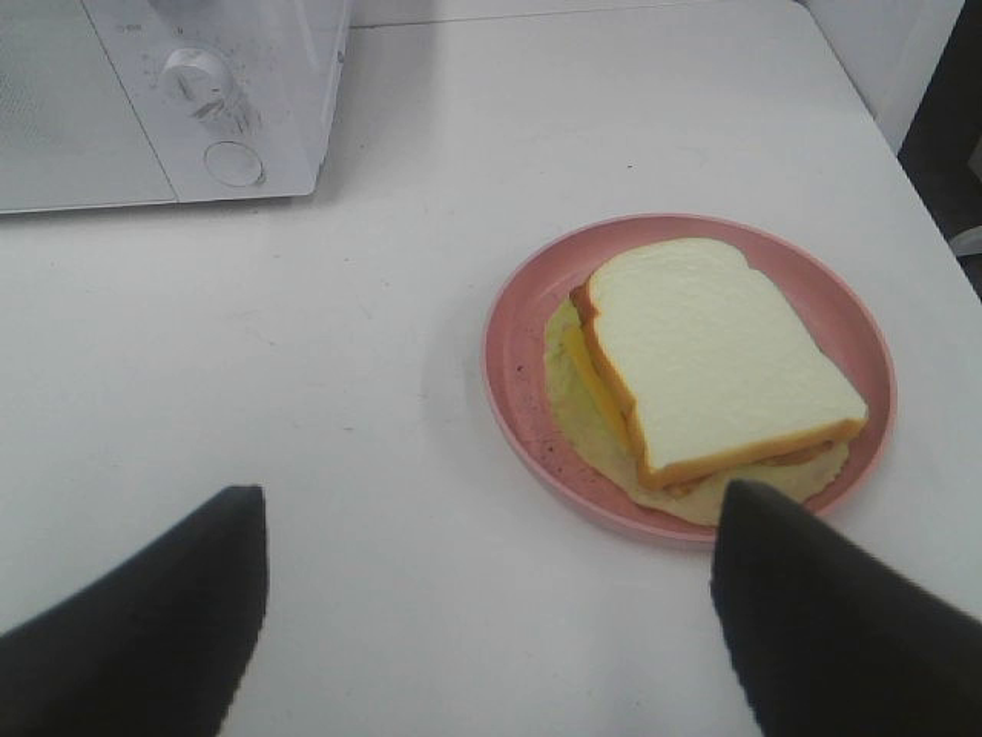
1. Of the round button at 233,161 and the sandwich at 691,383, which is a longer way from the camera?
the round button
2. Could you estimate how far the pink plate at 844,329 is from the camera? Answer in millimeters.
419 mm
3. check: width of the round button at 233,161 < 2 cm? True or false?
false
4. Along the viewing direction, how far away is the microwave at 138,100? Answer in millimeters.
464 mm
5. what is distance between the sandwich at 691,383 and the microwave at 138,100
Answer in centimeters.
36.1 cm
